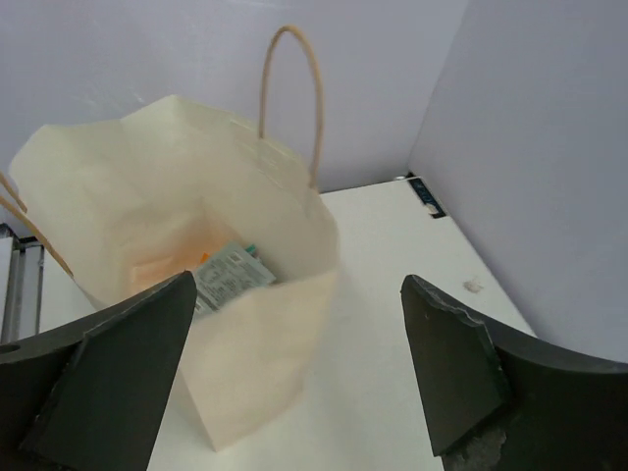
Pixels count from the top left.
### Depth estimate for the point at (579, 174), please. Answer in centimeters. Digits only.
49.2

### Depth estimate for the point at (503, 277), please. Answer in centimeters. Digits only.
65.4

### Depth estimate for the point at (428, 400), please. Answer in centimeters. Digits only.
11.7

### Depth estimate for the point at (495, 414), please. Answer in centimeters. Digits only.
7.4

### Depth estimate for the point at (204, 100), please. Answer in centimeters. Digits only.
55.9

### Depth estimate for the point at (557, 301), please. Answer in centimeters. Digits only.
56.4

